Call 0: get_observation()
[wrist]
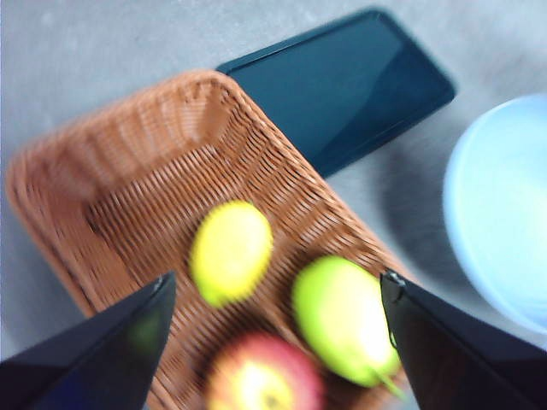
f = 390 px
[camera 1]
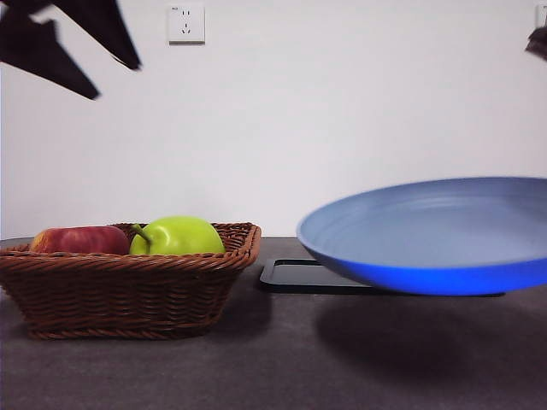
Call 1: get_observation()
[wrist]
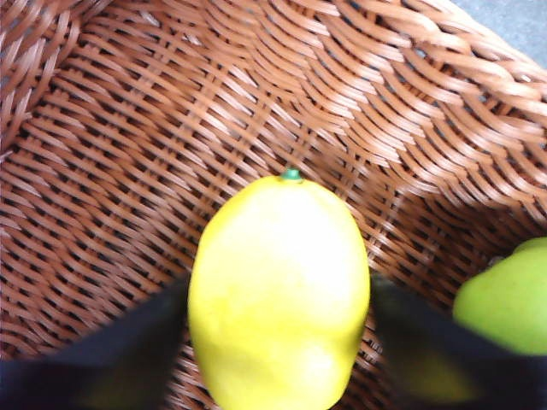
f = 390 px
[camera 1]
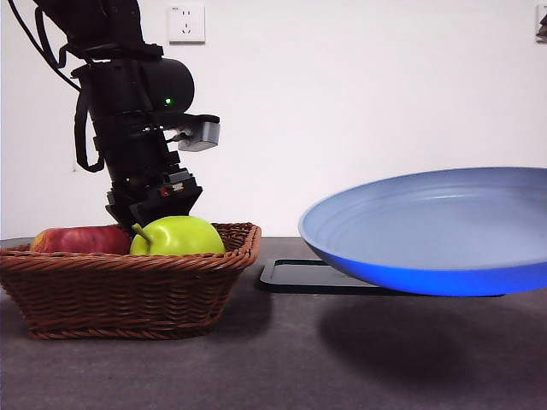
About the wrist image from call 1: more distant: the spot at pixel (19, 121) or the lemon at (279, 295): the spot at pixel (19, 121)
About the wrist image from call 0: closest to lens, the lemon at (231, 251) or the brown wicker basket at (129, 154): the lemon
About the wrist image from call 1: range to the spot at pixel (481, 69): 104 mm
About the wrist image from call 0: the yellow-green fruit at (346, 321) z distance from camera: 262 mm
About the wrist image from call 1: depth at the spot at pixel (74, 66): 150 mm
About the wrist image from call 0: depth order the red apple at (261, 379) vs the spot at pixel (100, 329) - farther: the red apple at (261, 379)
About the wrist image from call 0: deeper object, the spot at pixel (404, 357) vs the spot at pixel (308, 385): the spot at pixel (308, 385)
